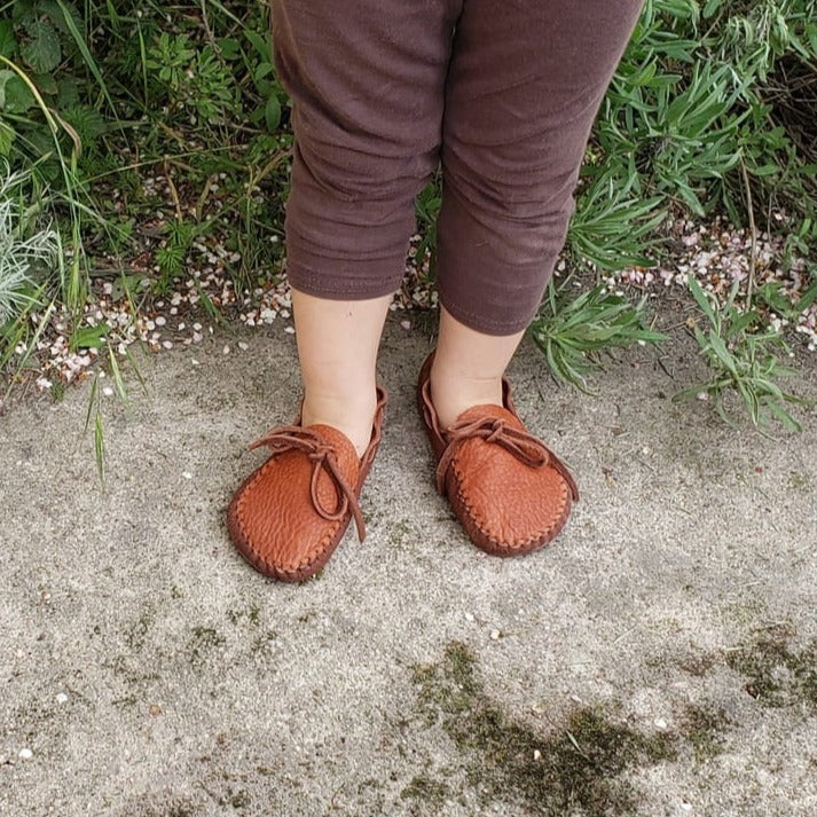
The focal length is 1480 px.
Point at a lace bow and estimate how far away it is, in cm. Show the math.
Location: (507, 441)
Edges: (445, 437), (566, 466)
Apparent span = sqrt((566 - 445)**2 + (466 - 437)**2) = 124 px
Real span ~ 7.2 cm
Depth = focal length * real span / apparent span = 1480 * 7.2 / 124 = 85.9 cm
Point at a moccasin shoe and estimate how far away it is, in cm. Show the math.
Location: (497, 476)
Edges: (419, 375), (550, 540)
Apparent span = sqrt((550 - 419)**2 + (540 - 375)**2) = 211 px
Real span ~ 12.0 cm
Depth = focal length * real span / apparent span = 1480 * 12.0 / 211 = 84.2 cm
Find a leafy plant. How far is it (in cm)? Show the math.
Location: (741, 361)
Edges: (691, 276), (790, 430)
Apparent span = sqrt((790 - 691)**2 + (430 - 276)**2) = 183 px
Real span ~ 11.1 cm
Depth = focal length * real span / apparent span = 1480 * 11.1 / 183 = 89.8 cm
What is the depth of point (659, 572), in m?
0.848
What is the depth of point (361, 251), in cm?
76.3
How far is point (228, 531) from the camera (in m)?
0.832
